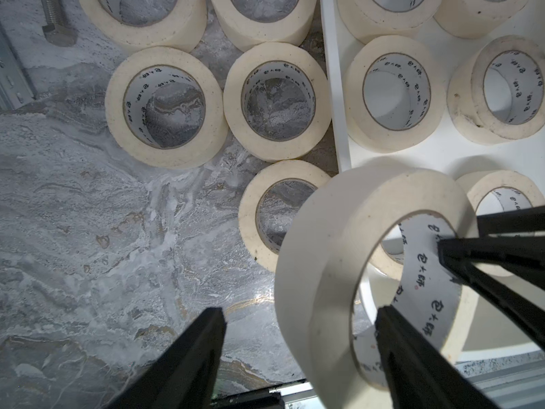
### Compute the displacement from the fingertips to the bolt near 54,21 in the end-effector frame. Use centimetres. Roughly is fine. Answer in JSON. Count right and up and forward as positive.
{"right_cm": -26, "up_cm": 13, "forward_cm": 23}

